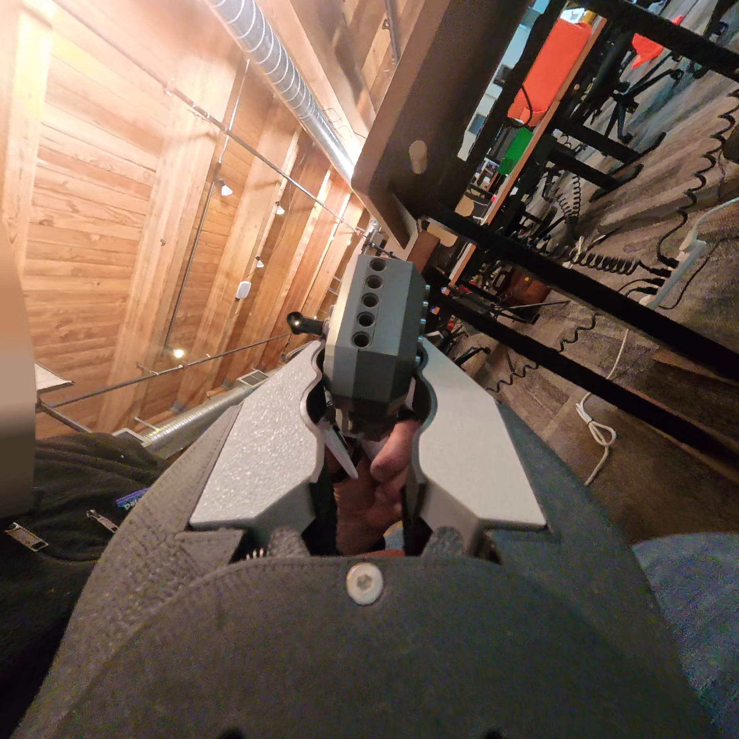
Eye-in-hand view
Q: Which is the closer of the two, the duct seen at (280, 72) or point (534, 72)?
A: Should be point (534, 72).
Q: Who's farther from the camera here, point (19, 63) or point (732, 227)?
A: Point (19, 63) is more distant.
Q: How much deeper does point (396, 15) sit in the image than point (601, 179)?
A: Just about 209 cm.
Q: Estimate how far from the lens point (188, 392) is.
A: About 481 cm.
Q: How far does the camera sit from point (605, 326)?
A: Estimated at 143 cm.
